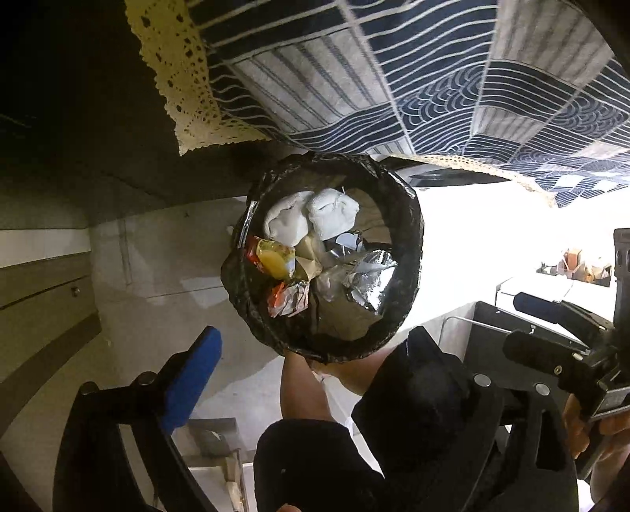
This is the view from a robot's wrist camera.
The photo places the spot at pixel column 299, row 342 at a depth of 28.5 cm.
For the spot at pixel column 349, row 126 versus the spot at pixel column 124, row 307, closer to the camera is the spot at pixel column 349, row 126.
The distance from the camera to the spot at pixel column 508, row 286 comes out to 119.0 cm.
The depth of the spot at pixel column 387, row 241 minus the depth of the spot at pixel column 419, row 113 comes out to 20.2 cm.
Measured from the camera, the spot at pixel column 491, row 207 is 106.1 cm away.
